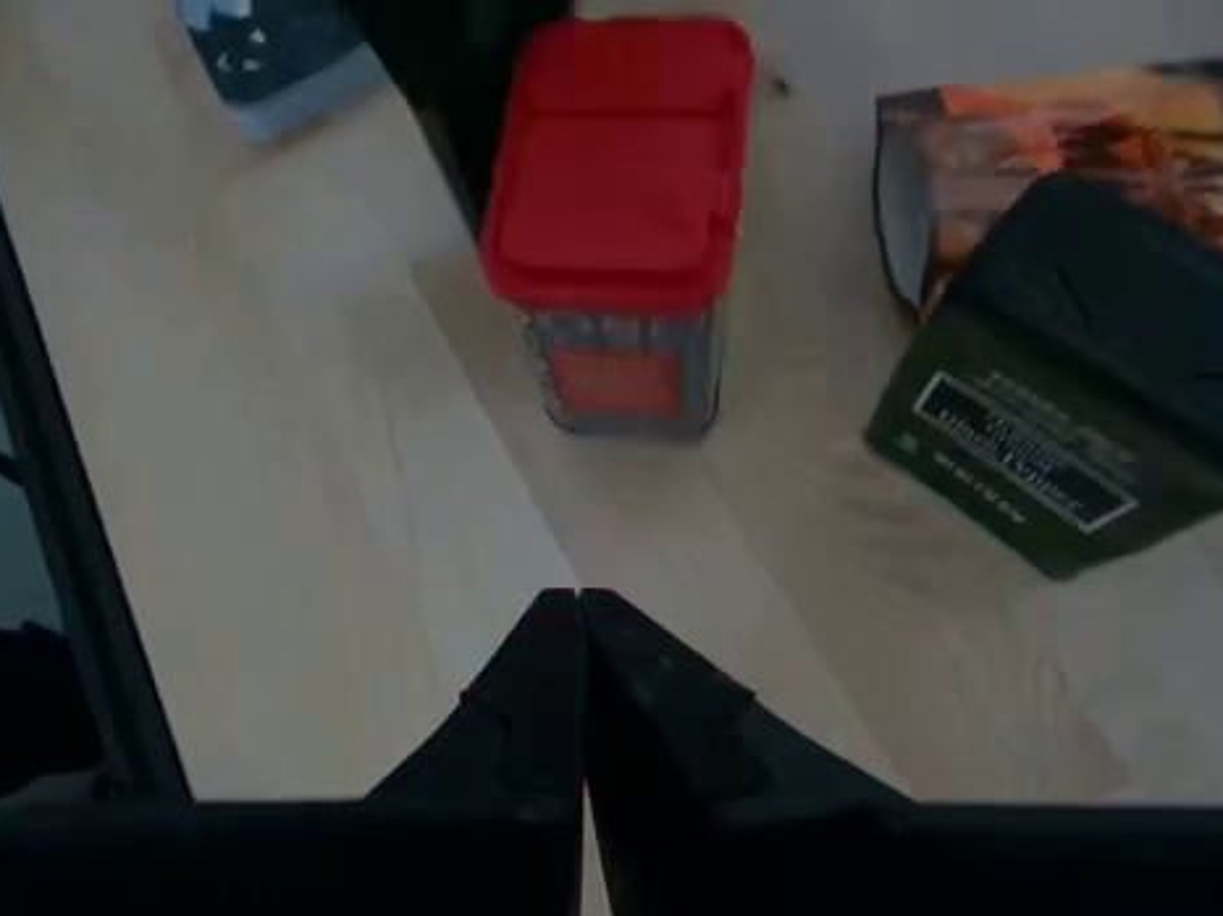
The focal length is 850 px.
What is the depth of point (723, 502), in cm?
22.3
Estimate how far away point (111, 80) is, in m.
0.318
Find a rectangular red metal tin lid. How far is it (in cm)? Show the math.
Position in the image: (615, 195)
Edges: (503, 151), (741, 175)
Size in the image = √((741 − 503)² + (175 − 151)²) = 239 px
Actual size ≈ 4.8 cm
Depth = focal length × actual size / size in the image = 850 × 4.8 / 239 = 17.1 cm
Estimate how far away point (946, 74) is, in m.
0.247
